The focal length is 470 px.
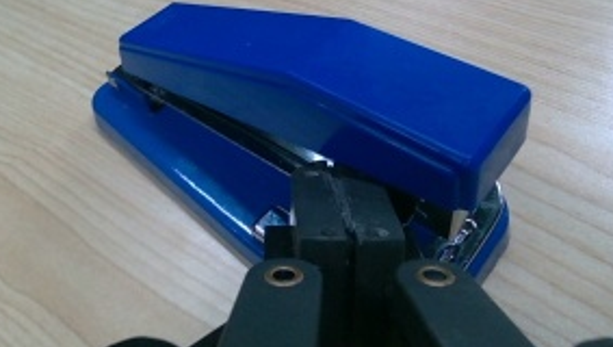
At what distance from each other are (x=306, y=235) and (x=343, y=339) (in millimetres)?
20

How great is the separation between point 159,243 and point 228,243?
21 millimetres

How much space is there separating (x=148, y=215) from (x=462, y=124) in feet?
0.32

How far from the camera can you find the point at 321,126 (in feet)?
0.29

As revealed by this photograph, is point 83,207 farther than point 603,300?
Yes

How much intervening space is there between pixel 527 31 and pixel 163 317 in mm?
163

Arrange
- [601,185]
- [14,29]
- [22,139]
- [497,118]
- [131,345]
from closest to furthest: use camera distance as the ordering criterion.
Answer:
[131,345] < [497,118] < [601,185] < [22,139] < [14,29]

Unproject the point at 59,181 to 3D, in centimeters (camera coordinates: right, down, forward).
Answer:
(-8.1, 0.2, 15.2)

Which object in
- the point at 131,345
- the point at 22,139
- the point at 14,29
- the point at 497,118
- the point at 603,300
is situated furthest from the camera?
the point at 14,29

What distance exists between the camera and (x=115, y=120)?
15.6cm

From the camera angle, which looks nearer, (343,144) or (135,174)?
(343,144)

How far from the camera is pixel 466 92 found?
84 mm

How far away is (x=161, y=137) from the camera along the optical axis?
0.487 ft

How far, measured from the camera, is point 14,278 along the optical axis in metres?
0.13

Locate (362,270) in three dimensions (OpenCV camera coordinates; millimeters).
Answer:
(9, 16, 78)

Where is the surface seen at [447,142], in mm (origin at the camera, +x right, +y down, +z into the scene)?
(23, -5, 77)

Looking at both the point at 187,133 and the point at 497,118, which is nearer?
the point at 497,118

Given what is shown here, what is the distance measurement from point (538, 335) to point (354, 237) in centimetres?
6.4

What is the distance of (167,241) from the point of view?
13.5cm

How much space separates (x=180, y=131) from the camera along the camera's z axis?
0.15 metres

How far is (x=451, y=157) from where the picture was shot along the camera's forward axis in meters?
0.07

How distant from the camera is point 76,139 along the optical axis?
6.39 inches

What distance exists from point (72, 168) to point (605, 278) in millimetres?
160
